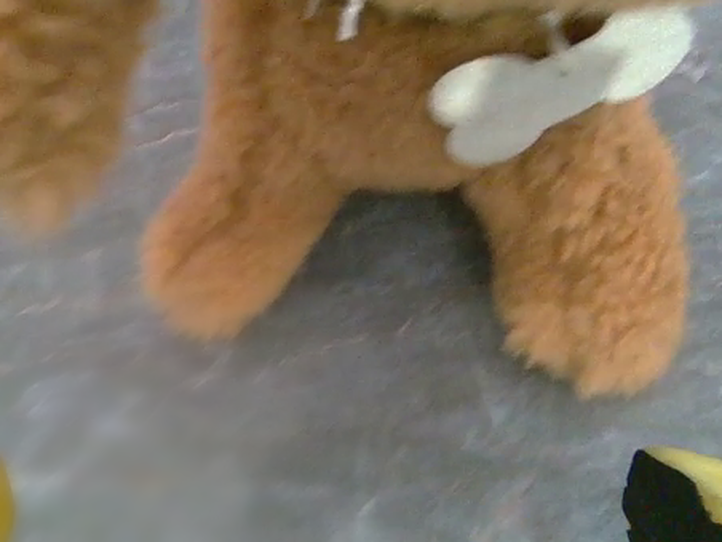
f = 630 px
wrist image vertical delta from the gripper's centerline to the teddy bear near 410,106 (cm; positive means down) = -4.2
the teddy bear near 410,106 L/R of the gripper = right
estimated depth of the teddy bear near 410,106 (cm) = 12.9
